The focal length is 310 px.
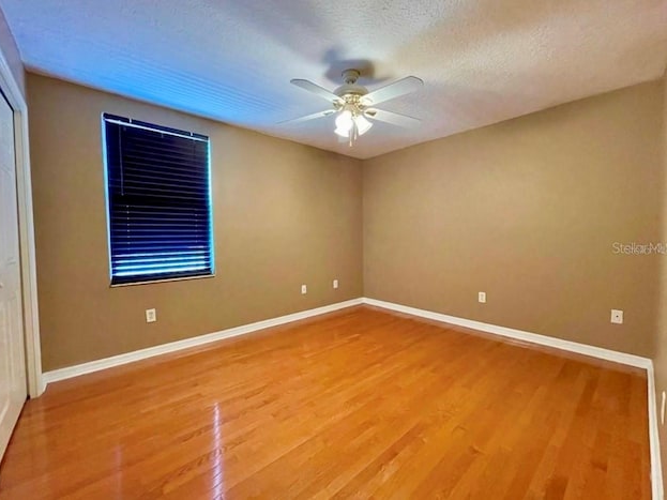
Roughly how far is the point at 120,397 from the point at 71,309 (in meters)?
0.88

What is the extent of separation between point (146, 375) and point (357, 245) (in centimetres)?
321

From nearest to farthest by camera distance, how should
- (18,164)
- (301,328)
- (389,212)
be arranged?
(18,164) < (301,328) < (389,212)

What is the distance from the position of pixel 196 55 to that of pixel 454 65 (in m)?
1.78

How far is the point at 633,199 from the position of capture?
8.55 ft

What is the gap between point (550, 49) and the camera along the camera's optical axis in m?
2.00

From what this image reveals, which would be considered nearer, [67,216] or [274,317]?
[67,216]

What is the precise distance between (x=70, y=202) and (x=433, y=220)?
3.73 meters

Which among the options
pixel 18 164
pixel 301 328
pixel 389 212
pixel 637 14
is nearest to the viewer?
pixel 637 14

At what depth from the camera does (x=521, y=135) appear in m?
3.20

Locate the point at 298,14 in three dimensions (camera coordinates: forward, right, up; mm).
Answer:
(1679, -191, 1276)

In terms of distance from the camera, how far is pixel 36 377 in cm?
219

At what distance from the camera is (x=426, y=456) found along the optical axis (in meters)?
1.61

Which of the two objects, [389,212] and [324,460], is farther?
[389,212]

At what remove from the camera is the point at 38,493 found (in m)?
1.39

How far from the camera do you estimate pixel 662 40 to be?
1918 mm

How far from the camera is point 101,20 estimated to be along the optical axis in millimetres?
1733

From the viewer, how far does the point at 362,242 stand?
4.95m

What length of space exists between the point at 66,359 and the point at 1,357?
3.09 ft

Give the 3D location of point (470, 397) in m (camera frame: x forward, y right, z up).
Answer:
(2.17, 0.96, -1.04)

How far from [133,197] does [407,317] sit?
339 cm

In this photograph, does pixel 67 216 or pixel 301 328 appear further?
pixel 301 328

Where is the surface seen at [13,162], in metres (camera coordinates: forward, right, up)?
(1.99, -2.06, 0.56)
